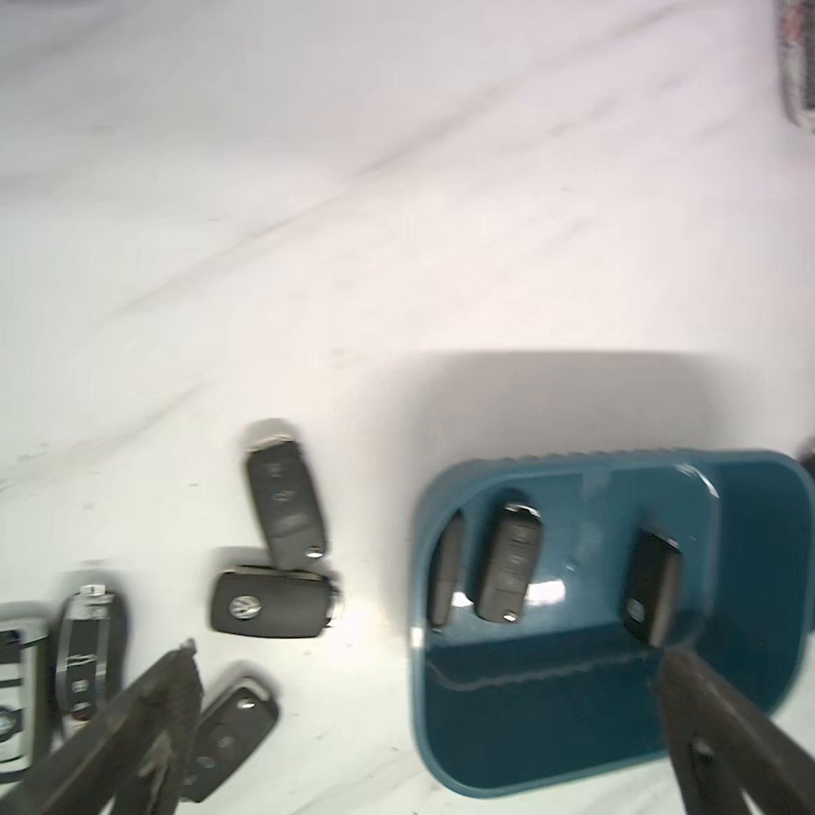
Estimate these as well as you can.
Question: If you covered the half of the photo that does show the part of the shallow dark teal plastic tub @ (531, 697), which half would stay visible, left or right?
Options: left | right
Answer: left

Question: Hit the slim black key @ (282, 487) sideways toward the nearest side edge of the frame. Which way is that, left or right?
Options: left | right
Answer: left

